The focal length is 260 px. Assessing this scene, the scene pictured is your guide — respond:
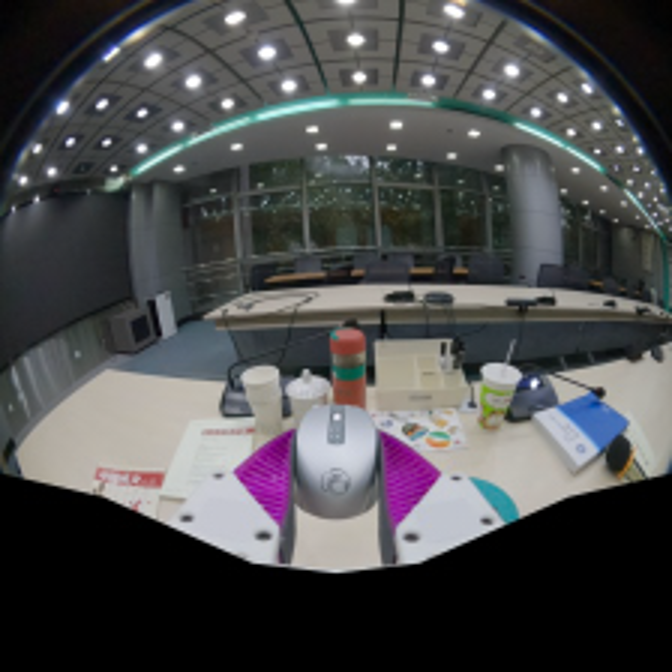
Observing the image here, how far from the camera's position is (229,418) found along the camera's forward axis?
58.9cm

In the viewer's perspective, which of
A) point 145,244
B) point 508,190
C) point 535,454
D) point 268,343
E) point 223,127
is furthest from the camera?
point 145,244

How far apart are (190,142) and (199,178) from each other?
1.837m

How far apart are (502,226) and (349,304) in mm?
5153

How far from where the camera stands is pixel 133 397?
2.202 ft

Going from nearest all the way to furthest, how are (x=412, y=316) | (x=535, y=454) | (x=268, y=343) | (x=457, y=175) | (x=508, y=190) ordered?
1. (x=535, y=454)
2. (x=412, y=316)
3. (x=268, y=343)
4. (x=508, y=190)
5. (x=457, y=175)

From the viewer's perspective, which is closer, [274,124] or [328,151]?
[274,124]

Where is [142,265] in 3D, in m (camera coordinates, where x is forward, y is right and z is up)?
(3.649, -3.515, 1.263)

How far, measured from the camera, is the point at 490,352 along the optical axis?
2.690 meters

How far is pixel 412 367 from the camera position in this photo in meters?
0.641

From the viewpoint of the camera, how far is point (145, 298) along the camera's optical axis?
12.538 feet

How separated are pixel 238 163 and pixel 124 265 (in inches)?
111.89

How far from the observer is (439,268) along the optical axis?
2834 mm

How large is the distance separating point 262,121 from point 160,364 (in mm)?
3523

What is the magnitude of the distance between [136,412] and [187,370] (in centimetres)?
230.0

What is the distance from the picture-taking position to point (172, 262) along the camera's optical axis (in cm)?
436.1

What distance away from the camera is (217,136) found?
8.817ft

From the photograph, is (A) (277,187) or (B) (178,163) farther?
(A) (277,187)

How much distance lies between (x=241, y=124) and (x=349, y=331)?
3.870m

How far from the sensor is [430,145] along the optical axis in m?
3.391

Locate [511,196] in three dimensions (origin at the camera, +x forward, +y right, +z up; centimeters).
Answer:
(309.9, 287.0, 227.4)

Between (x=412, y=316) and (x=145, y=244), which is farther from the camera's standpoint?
(x=145, y=244)

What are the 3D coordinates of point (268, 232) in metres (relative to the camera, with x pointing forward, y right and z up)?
(4.870, -1.362, 2.059)
